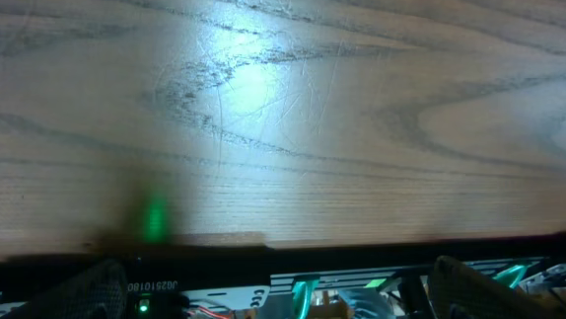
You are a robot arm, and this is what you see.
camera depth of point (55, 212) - 19.2 cm.
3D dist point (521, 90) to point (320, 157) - 10.5 cm.
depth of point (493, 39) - 13.3 cm.
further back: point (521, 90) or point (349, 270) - Point (349, 270).
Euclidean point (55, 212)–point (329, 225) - 18.7 cm.
